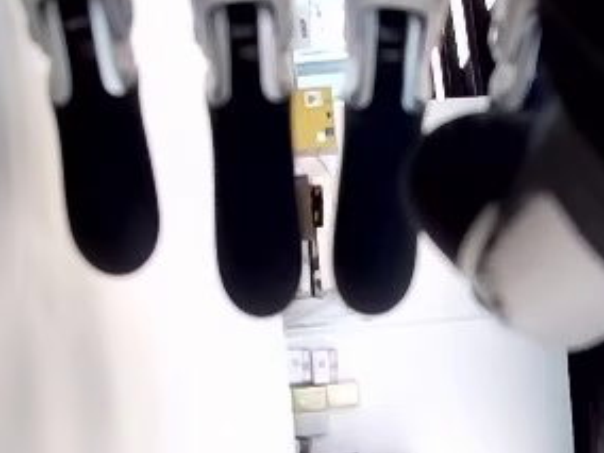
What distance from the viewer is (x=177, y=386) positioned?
242 mm

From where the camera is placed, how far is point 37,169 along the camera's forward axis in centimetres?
14.1

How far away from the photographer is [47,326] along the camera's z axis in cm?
14.1

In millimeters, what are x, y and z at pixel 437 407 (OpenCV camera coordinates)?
(569, 760, 3698)

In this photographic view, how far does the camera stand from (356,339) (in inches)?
148.20

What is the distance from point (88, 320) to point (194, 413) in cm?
10.7

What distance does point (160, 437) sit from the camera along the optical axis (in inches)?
8.57

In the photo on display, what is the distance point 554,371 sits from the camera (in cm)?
365.1

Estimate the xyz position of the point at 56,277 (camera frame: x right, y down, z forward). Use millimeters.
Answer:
(-42, 8, 148)

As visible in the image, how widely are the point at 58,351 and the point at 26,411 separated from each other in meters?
0.020

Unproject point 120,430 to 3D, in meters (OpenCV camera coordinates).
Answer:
(-0.038, 0.041, 0.179)

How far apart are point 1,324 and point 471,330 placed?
367.7 centimetres

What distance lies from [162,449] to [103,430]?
0.051 meters

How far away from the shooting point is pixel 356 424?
3.740 meters

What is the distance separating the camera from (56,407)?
142 mm

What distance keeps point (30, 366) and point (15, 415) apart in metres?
0.011

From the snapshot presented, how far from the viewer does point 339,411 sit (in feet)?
12.353
